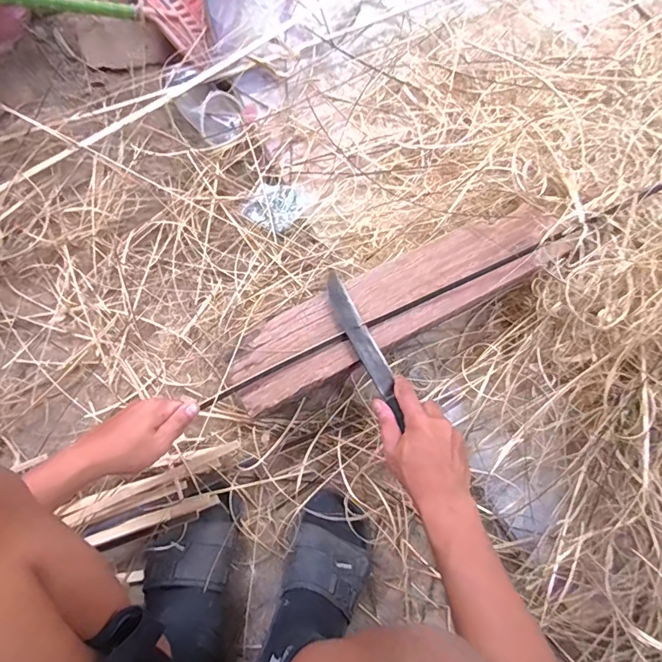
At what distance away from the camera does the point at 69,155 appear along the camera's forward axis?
28.96 inches

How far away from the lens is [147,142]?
76.6 centimetres

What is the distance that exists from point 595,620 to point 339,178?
734mm

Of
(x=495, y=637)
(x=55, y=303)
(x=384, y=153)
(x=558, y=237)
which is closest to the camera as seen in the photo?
(x=495, y=637)

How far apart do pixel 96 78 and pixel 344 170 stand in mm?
491

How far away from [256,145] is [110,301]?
0.362 meters

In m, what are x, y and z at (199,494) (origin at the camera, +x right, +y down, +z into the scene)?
(-0.173, 0.215, 0.595)

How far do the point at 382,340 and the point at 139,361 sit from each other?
36.2cm

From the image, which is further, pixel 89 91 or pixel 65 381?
pixel 89 91

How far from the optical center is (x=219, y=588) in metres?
0.545

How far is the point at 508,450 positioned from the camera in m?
0.632

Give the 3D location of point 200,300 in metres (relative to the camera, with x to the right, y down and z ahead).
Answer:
(-0.203, -0.047, 0.704)

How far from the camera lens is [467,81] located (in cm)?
84.5

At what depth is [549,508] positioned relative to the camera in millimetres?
611

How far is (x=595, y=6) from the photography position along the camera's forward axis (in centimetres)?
91.2

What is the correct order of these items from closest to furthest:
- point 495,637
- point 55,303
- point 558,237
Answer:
point 495,637 < point 558,237 < point 55,303

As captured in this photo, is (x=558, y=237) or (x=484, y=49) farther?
(x=484, y=49)

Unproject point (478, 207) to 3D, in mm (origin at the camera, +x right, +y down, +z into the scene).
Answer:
(232, -194, 711)

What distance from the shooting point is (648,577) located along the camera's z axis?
1.795 feet

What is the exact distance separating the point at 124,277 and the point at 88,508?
335 mm

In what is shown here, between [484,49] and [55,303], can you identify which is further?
[484,49]

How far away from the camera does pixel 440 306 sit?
2.024 ft

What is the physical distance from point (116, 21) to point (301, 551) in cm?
92.0
